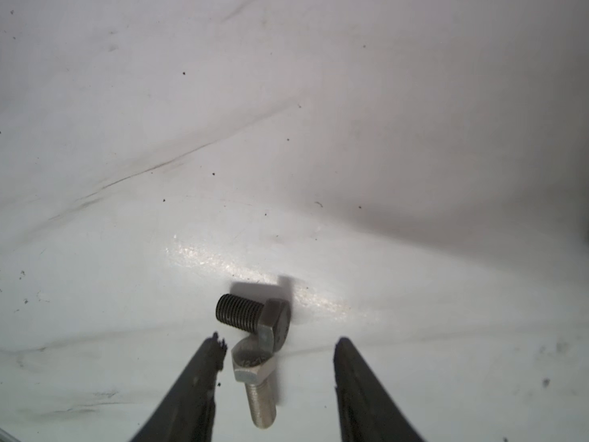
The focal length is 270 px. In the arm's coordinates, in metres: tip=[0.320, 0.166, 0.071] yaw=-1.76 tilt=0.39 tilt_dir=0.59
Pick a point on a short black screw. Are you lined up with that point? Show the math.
Short black screw: pixel (253, 317)
Where the gripper would land: (301, 277)
Gap right in the image ~ -0.023 m
Gap up in the image ~ -0.018 m
Image right, in the arm's axes = (cos(yaw), sin(yaw)) = (cos(-1.76), sin(-1.76)) = (-0.188, -0.982)
Image up, in the arm's axes = (-sin(yaw), cos(yaw)) = (0.982, -0.188)
Move = gap right * image right + gap up * image up = -0.023 * (-0.188, -0.982) + (-0.018) * (0.982, -0.188) = (-0.013, 0.026) m
Target = tip + move = (0.320, 0.166) + (-0.013, 0.026) = (0.307, 0.192) m
Length of the move = sqrt((-0.013)**2 + 0.026**2) = 0.029 m
Lined up (within 0.02 m)? 0.029 >= 0.02, so no
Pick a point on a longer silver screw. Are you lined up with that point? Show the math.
Longer silver screw: pixel (257, 384)
Where the gripper would land: (301, 277)
Gap right in the image ~ -0.019 m
Gap up in the image ~ -0.050 m
Image right, in the arm's axes = (cos(yaw), sin(yaw)) = (cos(-1.76), sin(-1.76)) = (-0.188, -0.982)
Image up, in the arm's axes = (-sin(yaw), cos(yaw)) = (0.982, -0.188)
Move = gap right * image right + gap up * image up = -0.019 * (-0.188, -0.982) + (-0.050) * (0.982, -0.188) = (-0.046, 0.028) m
Target = tip + move = (0.320, 0.166) + (-0.046, 0.028) = (0.274, 0.194) m
Length of the move = sqrt((-0.046)**2 + 0.028**2) = 0.054 m
Lined up (within 0.02 m)? 0.054 >= 0.02, so no
